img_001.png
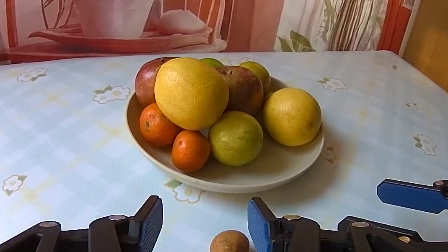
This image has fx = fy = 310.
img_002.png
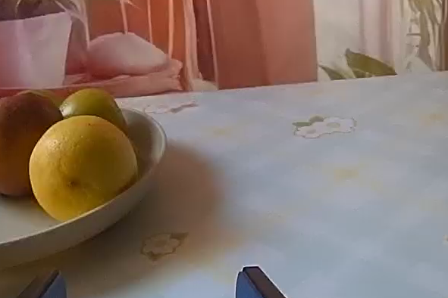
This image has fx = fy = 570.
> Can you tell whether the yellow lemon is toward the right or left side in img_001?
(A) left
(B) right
B
